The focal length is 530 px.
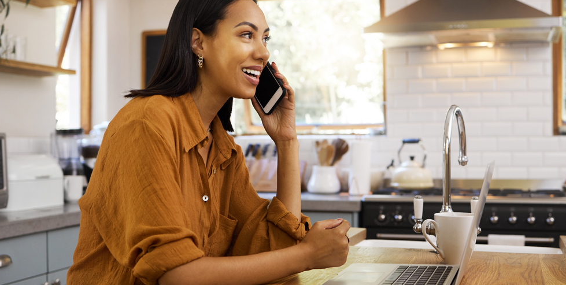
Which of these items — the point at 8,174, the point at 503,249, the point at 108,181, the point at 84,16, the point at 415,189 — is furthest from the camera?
the point at 84,16

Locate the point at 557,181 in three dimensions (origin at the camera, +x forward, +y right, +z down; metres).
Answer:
(3.45, 1.77, 0.25)

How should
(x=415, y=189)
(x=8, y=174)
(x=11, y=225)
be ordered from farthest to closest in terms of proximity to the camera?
1. (x=415, y=189)
2. (x=8, y=174)
3. (x=11, y=225)

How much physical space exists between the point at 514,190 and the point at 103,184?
2826 millimetres

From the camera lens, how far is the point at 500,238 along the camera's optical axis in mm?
2802

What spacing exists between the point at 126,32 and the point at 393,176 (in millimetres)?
2396

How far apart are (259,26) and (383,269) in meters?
0.69

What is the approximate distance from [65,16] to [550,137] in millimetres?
3497

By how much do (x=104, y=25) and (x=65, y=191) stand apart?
5.15ft

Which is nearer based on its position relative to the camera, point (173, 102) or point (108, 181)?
point (108, 181)

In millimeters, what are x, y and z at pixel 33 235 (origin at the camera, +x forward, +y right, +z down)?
(2326, -1089, 406)

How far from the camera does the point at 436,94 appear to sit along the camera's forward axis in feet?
12.1

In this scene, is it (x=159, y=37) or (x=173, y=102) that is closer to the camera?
(x=173, y=102)

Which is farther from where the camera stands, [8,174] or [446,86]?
[446,86]

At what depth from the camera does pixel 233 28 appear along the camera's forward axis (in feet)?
4.47

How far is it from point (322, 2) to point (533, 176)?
6.42 feet

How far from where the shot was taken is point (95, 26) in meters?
4.04

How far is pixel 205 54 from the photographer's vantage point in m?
1.39

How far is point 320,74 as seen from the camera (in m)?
4.10

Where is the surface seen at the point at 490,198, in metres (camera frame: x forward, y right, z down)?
(2.96, 1.15, 0.31)

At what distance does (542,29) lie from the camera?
3.07 metres

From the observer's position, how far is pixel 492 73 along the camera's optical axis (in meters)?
3.59

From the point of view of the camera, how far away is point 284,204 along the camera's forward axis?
1554 millimetres
